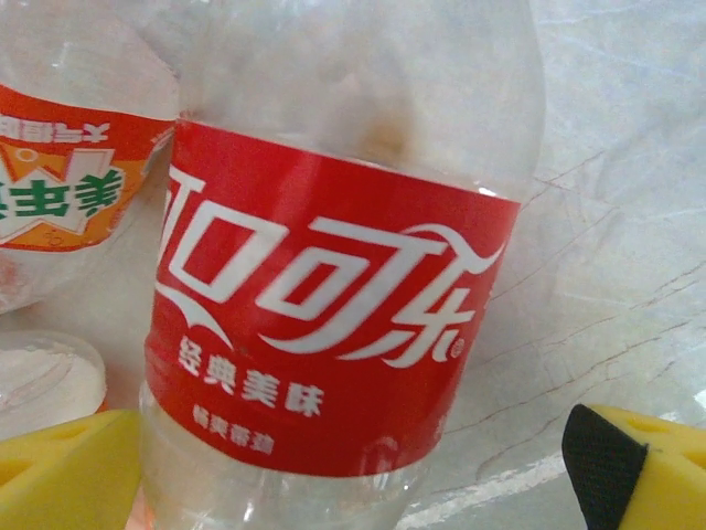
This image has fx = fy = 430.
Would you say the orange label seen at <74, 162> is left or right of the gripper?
It's left for the orange label seen at <74, 162>.
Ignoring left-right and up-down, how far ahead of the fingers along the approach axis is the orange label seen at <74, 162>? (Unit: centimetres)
2.4 centimetres more.
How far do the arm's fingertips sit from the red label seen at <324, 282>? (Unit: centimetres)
Looks like 4.5 centimetres.
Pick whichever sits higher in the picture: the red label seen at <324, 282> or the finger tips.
In the picture, the red label seen at <324, 282> appears higher than the finger tips.
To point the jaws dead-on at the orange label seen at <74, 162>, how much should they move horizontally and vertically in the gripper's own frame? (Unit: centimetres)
It's 6.0 centimetres left and 5.2 centimetres up.
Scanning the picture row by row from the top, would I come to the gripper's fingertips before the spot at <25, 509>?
Yes.
